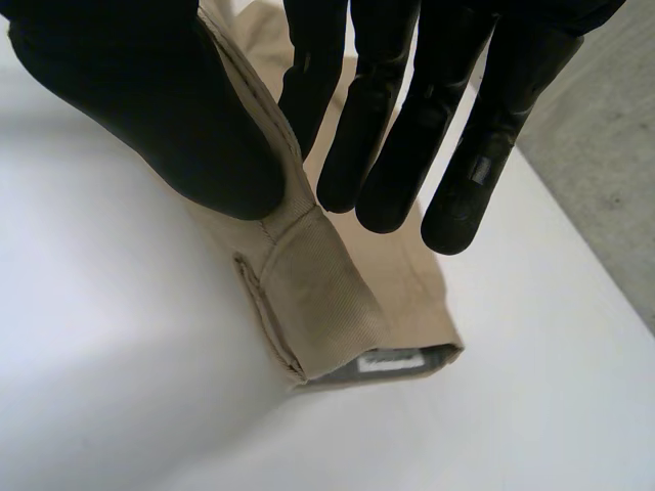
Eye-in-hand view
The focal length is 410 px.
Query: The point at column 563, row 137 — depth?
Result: 0.704 m, roughly.
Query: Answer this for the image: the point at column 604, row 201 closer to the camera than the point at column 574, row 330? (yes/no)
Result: No
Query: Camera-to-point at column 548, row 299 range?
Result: Estimated at 0.595 m.
